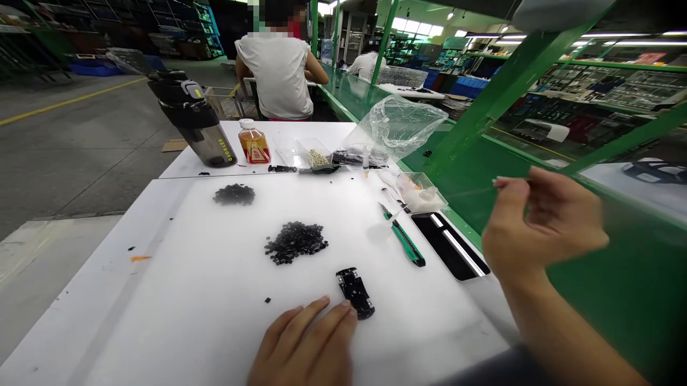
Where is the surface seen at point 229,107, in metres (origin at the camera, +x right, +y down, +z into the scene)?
(-1.358, -1.414, 2.095)

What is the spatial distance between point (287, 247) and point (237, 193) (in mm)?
182

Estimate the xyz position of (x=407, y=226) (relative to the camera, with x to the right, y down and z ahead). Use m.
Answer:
(0.130, 0.084, 0.308)

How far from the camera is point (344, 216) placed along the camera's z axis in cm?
31.7

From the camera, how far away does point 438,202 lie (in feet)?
1.142

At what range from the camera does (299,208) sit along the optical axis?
319 millimetres

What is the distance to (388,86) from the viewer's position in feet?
5.378

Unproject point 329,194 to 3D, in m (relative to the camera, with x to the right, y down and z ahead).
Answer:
(-0.017, 0.007, 0.356)

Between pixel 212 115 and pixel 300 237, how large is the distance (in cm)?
36.8

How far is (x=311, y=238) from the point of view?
0.890 ft

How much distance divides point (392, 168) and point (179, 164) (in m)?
0.569

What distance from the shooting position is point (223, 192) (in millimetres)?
333

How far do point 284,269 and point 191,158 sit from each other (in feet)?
1.525

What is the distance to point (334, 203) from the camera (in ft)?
1.113

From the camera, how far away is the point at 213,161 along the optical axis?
0.419 meters

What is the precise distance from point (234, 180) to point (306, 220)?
0.667ft

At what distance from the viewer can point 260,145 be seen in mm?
410
